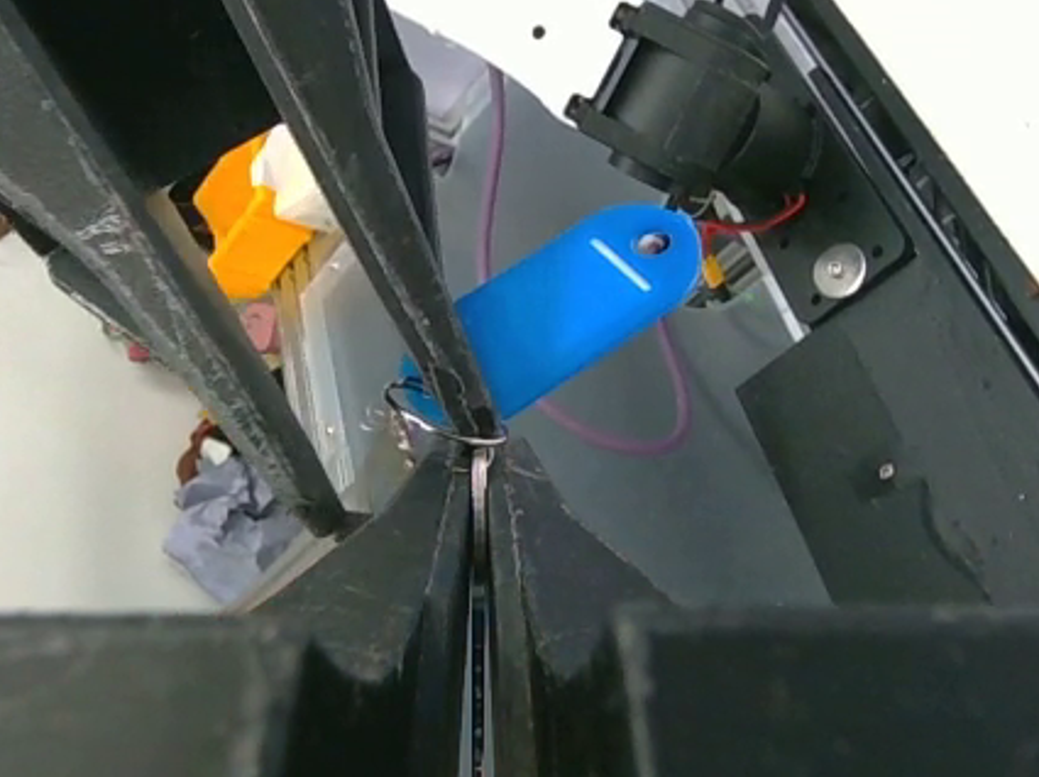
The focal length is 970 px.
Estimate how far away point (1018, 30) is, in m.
0.460
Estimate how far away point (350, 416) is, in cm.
86.1
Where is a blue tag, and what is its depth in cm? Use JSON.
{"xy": [624, 269], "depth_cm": 14.3}
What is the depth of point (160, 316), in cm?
11.9
